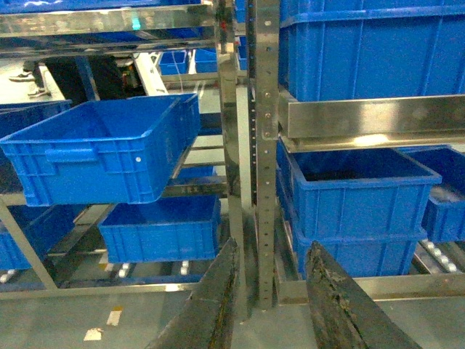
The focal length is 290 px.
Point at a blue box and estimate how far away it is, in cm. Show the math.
Pixel: (170, 229)
Edge pixels: (101, 232), (217, 227)
Apparent size = sqrt((217 - 101)^2 + (232 - 227)^2) = 116 px
Real size: about 41.5 cm
Distance = focal length * real size / apparent size = 290 * 41.5 / 116 = 103.8 cm
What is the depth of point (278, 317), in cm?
115.5
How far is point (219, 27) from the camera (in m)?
0.593
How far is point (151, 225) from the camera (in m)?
1.011
